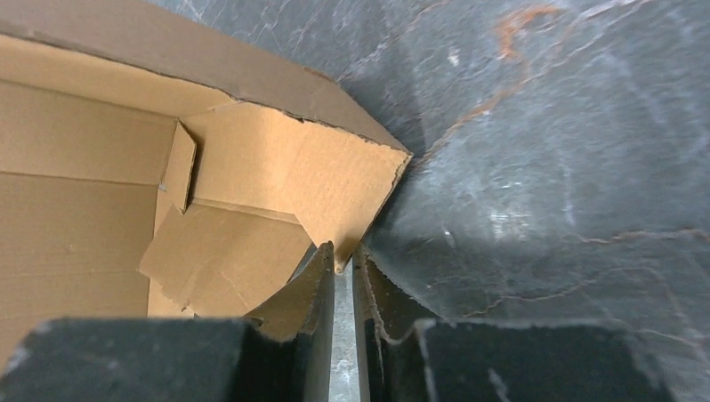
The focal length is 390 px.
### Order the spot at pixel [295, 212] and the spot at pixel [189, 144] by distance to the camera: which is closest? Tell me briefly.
The spot at pixel [295, 212].

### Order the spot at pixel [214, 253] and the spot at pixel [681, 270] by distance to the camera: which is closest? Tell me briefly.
The spot at pixel [681, 270].

